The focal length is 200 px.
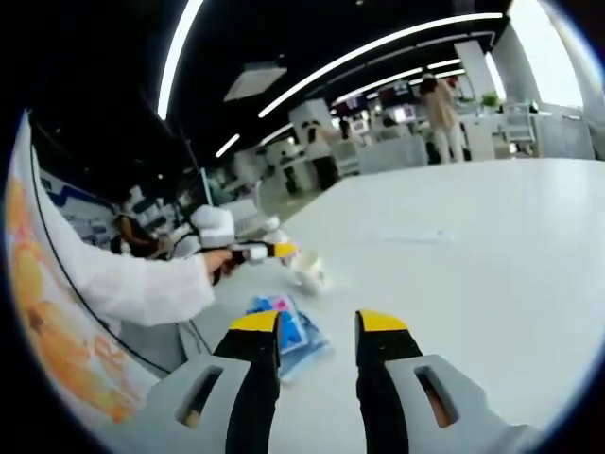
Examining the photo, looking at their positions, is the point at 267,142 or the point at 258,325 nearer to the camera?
the point at 258,325

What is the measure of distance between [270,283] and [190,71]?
311.6 centimetres

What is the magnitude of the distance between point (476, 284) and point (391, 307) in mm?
164

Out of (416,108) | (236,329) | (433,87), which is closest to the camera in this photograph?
(236,329)

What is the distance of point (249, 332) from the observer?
7.6cm

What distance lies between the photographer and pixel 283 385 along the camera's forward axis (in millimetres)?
238

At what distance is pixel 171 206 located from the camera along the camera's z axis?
141.18 inches

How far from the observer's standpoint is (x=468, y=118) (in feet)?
6.11

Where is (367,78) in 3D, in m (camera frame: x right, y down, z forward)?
(1.424, -3.765, 4.146)

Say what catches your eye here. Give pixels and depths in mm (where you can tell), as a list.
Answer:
- blue packet (286, 326)
- cup (308, 270): 389 mm
- faint power strip (416, 234): 459 mm

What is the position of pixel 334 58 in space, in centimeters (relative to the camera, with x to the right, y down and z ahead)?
(43.0, -332.4, 306.9)

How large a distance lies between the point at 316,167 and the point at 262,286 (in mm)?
3255

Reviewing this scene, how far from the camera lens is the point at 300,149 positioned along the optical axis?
4.80 m

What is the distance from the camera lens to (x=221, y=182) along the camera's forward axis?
14.912ft

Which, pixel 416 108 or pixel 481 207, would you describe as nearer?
pixel 481 207

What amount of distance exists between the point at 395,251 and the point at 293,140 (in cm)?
480.5

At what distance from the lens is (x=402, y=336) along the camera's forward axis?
0.07 m

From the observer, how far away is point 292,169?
184.34 inches
